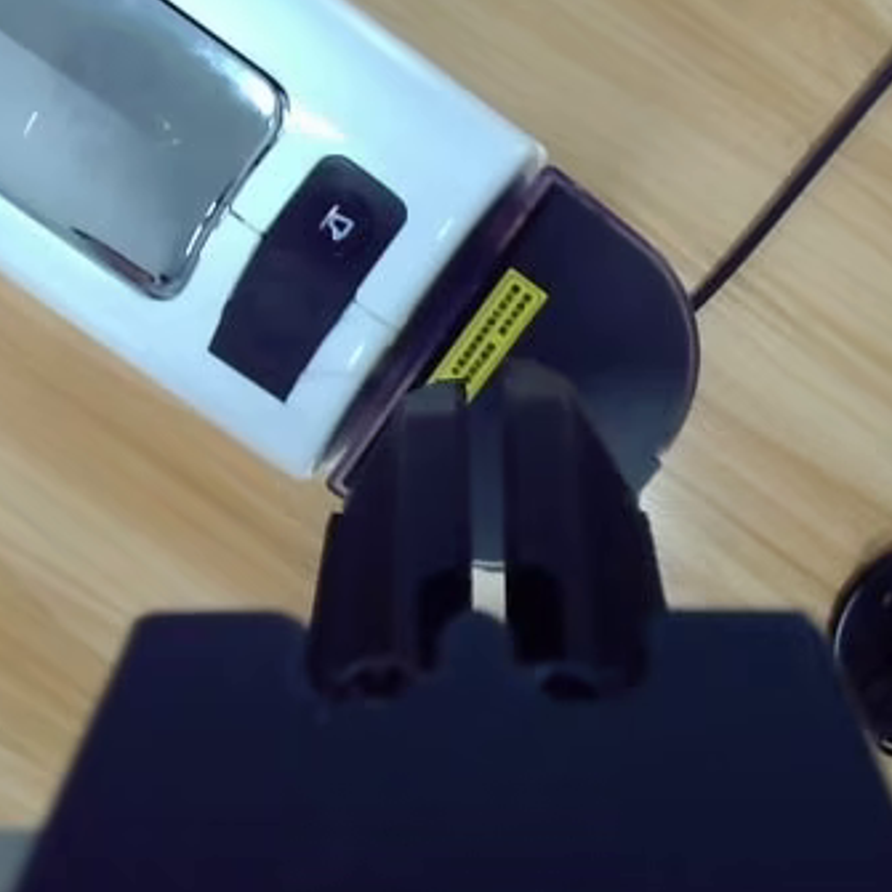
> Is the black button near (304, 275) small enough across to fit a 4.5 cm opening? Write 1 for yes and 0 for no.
1
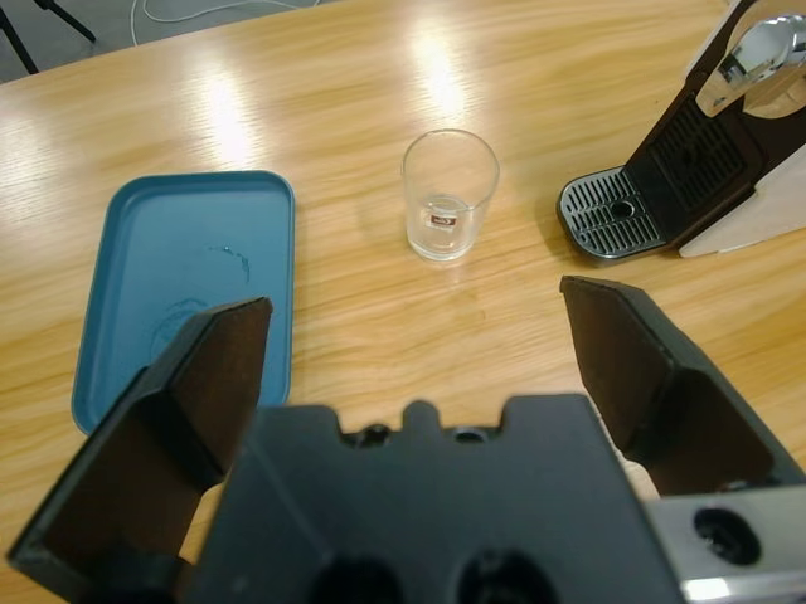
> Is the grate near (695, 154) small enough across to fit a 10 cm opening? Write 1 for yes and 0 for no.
1
